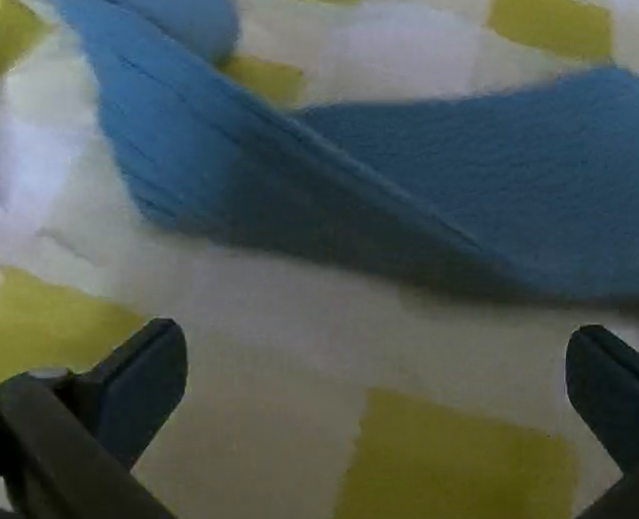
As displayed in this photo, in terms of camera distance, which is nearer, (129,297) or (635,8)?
(129,297)

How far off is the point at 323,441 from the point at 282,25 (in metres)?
0.182

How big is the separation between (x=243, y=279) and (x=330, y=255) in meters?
0.026

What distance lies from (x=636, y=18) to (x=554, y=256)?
7.41 inches

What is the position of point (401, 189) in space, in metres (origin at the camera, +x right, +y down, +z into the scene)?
(0.023, -0.019, 0.207)

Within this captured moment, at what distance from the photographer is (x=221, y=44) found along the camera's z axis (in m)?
0.273

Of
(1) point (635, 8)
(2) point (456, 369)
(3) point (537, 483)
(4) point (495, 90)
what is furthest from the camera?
(1) point (635, 8)

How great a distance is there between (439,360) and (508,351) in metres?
0.020

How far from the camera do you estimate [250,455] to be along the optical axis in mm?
177

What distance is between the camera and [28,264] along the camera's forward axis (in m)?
0.211

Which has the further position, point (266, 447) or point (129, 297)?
point (129, 297)

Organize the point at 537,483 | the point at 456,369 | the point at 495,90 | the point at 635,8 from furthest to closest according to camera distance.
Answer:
1. the point at 635,8
2. the point at 495,90
3. the point at 456,369
4. the point at 537,483

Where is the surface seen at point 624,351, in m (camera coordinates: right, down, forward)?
(0.053, 0.017, 0.122)

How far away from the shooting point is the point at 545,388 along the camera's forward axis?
0.626 feet

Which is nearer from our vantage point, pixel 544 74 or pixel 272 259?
pixel 272 259

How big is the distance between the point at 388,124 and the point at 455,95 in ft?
0.155

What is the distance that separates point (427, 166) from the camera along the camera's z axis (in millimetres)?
217

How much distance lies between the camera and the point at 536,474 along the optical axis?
176mm

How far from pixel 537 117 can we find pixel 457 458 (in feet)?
0.385

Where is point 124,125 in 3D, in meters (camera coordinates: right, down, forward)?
(-0.059, -0.039, 0.213)

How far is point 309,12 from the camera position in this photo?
302 millimetres

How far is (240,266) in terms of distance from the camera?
0.213 metres

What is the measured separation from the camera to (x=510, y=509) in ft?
0.557
